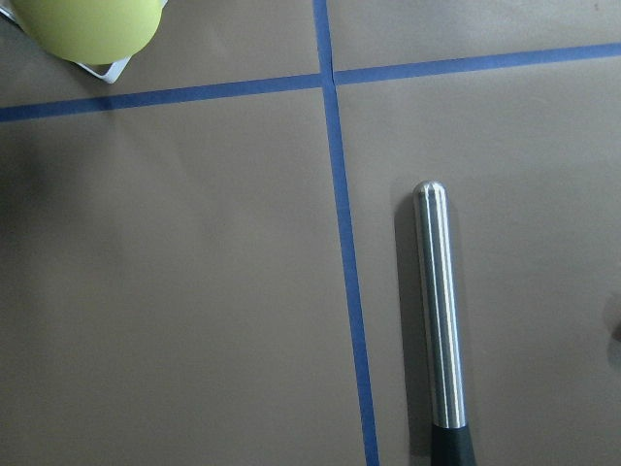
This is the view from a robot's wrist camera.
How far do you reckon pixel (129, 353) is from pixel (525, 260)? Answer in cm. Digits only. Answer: 29.8
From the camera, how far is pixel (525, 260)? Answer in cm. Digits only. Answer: 33.7
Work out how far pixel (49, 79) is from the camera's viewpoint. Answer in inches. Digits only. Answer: 12.4
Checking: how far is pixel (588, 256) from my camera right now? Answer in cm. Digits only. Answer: 33.9
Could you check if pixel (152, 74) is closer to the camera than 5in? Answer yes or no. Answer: No
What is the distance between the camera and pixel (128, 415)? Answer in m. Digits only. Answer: 0.326
